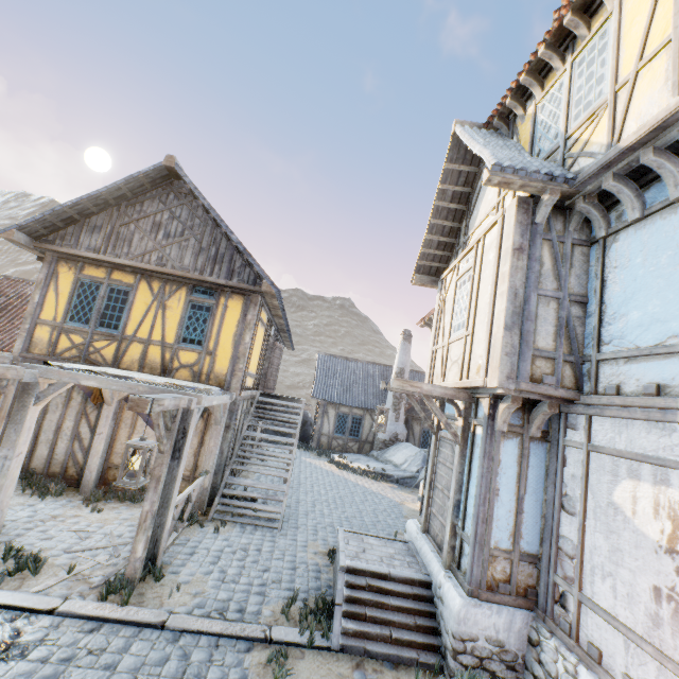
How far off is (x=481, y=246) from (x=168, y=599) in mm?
7855

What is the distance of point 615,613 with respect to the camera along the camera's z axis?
374cm

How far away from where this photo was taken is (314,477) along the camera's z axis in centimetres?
1398

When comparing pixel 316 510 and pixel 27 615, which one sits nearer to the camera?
pixel 27 615

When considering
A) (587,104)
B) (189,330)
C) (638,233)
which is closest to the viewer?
(638,233)

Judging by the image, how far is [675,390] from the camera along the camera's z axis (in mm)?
3576

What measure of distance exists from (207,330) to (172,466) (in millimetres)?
4355

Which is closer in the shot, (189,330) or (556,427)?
(556,427)

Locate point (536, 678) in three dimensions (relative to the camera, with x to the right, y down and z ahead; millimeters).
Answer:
(2520, 4341, 4348)

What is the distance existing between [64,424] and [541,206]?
11645mm

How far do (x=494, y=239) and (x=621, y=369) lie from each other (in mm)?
2794

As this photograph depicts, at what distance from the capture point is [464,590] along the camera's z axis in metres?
5.01

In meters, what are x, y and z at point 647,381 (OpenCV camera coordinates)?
(3.53, 0.48, 3.88)

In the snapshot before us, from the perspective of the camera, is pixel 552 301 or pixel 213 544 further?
pixel 213 544

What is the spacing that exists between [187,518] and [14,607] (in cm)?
328

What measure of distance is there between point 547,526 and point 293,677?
3913 mm

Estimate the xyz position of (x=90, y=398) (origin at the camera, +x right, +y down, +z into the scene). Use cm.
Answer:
(-620, 147, 846)

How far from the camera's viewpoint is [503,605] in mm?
4828

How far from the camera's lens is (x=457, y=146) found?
7953 mm

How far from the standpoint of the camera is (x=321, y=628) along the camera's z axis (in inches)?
203

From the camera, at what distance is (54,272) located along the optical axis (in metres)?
9.34

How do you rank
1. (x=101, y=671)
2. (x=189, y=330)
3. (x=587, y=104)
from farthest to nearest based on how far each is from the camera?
(x=189, y=330)
(x=587, y=104)
(x=101, y=671)

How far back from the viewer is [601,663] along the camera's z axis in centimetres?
378
